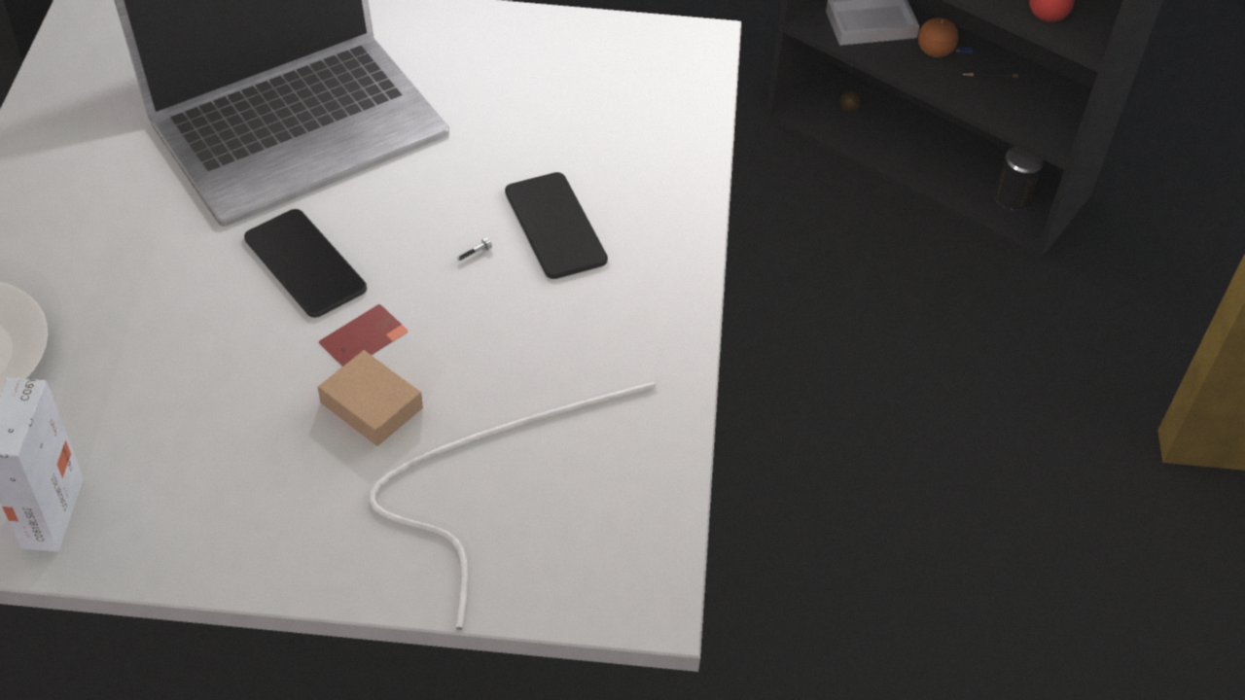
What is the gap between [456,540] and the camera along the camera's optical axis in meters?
1.643

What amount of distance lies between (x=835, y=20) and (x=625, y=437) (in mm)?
1654

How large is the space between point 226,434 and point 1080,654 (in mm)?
1508

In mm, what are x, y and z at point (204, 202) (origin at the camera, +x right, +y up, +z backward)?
(-495, 175, -1929)

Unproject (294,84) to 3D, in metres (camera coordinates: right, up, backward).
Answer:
(-0.414, 0.336, -2.054)

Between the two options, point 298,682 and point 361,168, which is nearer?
point 361,168

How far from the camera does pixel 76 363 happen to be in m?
1.776

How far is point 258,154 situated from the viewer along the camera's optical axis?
197.4cm

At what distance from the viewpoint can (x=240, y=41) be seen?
2.010 m

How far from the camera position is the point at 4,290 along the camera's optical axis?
181.2cm

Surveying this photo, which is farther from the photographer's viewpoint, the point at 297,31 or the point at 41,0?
the point at 41,0

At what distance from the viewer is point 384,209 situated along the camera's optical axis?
6.364 feet

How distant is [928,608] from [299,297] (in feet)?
4.205

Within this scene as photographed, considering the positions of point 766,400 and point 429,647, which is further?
point 766,400

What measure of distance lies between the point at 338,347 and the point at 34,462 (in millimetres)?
374

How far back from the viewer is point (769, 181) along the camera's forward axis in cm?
326.4

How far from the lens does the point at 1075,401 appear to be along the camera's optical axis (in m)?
2.938
